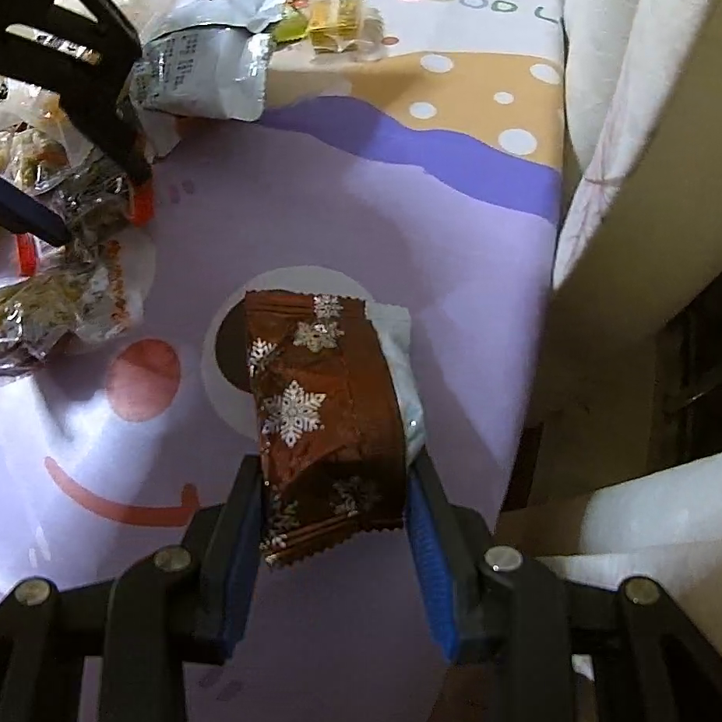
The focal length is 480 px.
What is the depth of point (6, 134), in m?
0.215
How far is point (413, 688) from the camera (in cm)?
12.1
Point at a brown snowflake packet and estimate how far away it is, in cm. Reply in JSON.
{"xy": [326, 407], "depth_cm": 11.7}
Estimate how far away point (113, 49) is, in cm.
15.4
